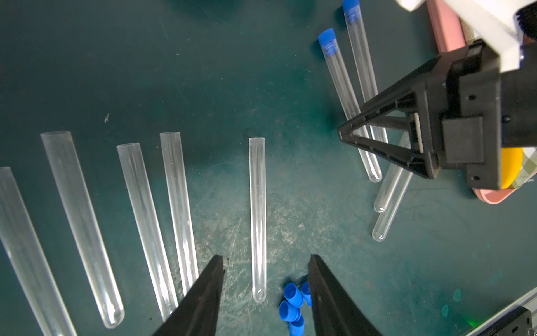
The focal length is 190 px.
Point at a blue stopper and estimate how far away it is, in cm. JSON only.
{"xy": [291, 293], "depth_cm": 19.0}
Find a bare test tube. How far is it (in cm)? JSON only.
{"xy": [131, 159], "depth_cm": 15.2}
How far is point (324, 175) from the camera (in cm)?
20.0
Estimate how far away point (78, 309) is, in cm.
14.8
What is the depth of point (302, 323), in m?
0.191
